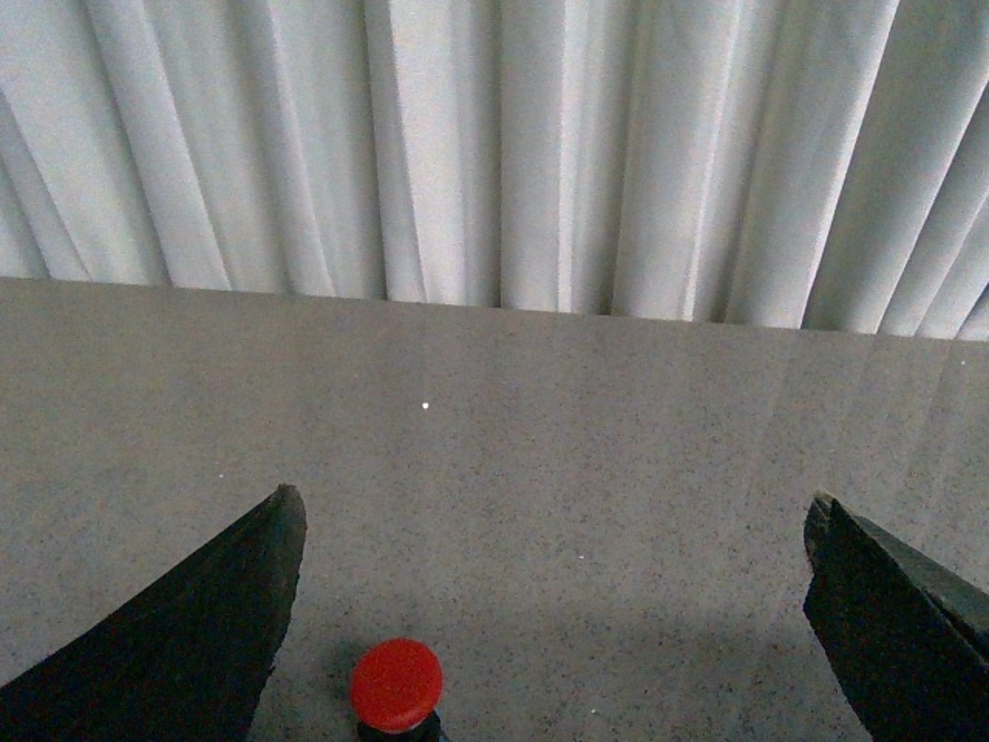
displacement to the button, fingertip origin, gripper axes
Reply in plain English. Should be 5 cm left, 16 cm down and 8 cm forward.
